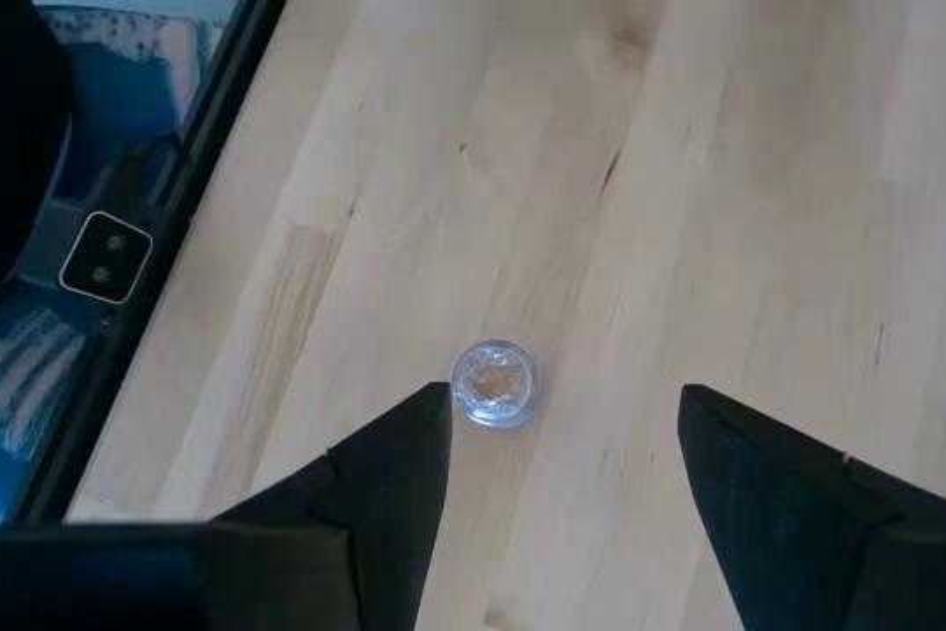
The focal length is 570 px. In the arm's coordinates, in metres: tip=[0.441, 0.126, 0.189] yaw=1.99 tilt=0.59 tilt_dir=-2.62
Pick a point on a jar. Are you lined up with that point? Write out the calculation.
Jar: pixel (493, 381)
Spot straight below the gripper: (562, 433)
Gap right in the image ≈ -0.032 m
Gap up in the image ≈ 0.022 m
Image right, in the arm's axes = (cos(yaw), sin(yaw)) = (cos(1.99), sin(1.99)) = (-0.407, 0.913)
Image up, in the arm's axes = (-sin(yaw), cos(yaw)) = (-0.913, -0.407)
Move = gap right × image right + gap up × image up = -0.032 × (-0.407, 0.913) + 0.022 × (-0.913, -0.407) = (-0.007, -0.038) m
Target = tip + move = (0.441, 0.126) + (-0.007, -0.038) = (0.434, 0.088) m
Distance to move = √((-0.007)² + (-0.038)²) = 0.039 m
Lined up (within 0.02 m)? 0.039 ≥ 0.02, so no
